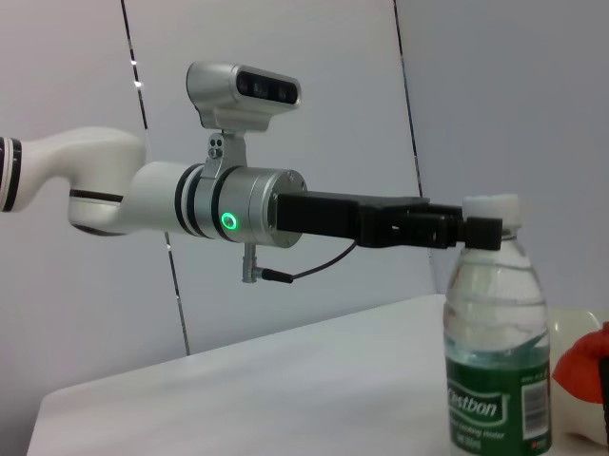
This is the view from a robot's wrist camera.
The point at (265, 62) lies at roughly 849mm from the camera.
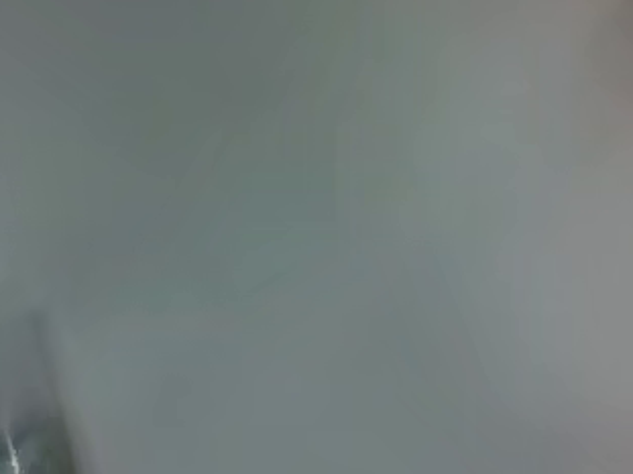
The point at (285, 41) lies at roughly 207mm from the camera.
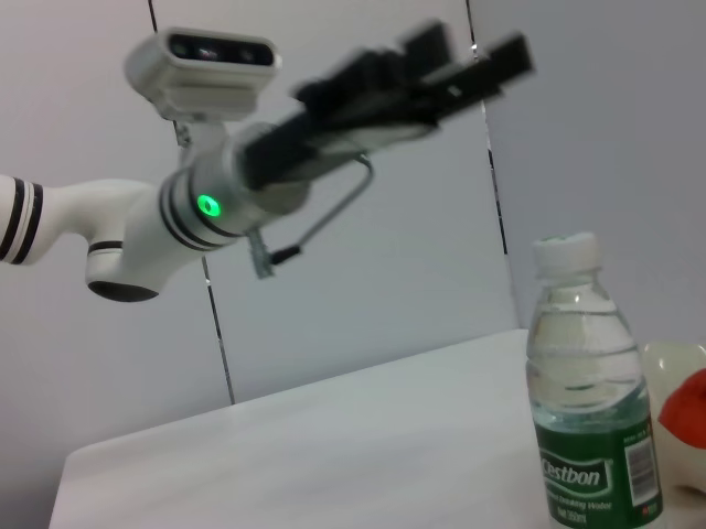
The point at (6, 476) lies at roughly 755mm from the camera.
